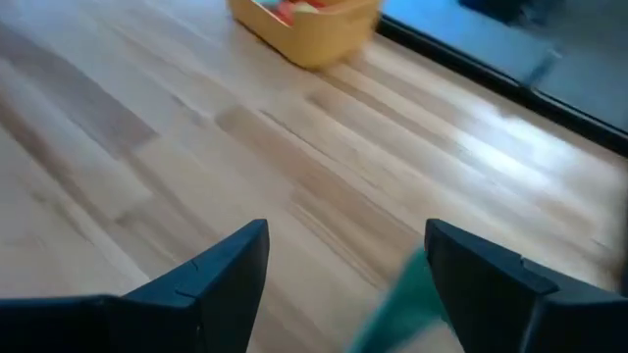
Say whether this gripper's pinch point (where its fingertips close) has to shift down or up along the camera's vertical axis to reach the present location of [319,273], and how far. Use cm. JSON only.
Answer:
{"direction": "down", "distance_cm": 5.4}

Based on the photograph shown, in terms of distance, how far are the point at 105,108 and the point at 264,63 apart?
6.94 inches

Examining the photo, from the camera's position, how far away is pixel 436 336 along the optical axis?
0.223 metres

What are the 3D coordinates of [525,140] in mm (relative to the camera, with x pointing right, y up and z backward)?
(231, 42, -356)

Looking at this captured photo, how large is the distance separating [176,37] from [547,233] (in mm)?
459

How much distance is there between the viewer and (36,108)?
0.996 feet

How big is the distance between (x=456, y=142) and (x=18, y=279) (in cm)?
38.9

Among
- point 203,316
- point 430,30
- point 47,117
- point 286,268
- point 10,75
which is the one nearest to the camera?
point 203,316

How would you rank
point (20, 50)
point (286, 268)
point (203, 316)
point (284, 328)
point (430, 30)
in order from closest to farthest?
1. point (203, 316)
2. point (284, 328)
3. point (286, 268)
4. point (20, 50)
5. point (430, 30)

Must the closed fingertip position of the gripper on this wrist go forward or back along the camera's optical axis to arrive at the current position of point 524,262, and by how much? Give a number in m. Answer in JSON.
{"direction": "back", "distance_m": 0.036}

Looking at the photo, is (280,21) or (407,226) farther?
(280,21)

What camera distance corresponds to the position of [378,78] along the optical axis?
392mm

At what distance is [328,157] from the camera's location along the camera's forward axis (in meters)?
0.310

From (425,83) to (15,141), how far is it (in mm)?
426

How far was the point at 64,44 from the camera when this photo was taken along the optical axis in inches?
14.31

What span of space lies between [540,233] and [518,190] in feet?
0.152

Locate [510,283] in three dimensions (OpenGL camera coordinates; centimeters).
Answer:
(3.9, -2.2, -6.5)

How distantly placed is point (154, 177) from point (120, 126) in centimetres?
7.5

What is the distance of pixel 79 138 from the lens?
289 mm

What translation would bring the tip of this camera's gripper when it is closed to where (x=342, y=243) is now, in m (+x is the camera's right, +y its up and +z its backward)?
(0.008, -0.035, -0.150)

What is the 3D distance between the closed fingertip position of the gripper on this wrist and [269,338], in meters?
0.143

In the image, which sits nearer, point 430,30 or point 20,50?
point 20,50

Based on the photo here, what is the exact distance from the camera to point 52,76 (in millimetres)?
331

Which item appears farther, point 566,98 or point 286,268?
point 566,98

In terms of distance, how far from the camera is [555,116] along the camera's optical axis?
14.97 inches

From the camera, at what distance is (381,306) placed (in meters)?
0.232

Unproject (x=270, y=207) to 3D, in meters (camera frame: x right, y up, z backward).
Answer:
(-0.042, -0.025, -0.271)
